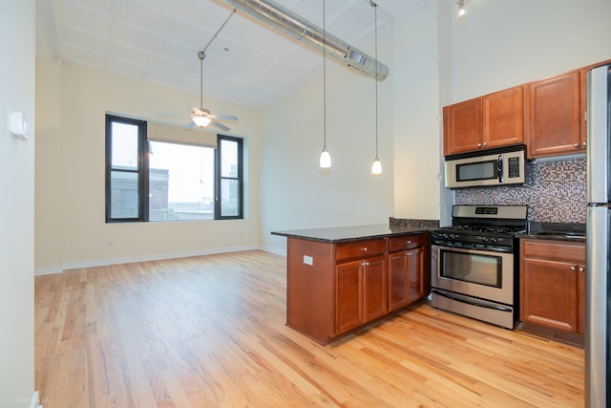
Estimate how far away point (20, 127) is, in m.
1.277
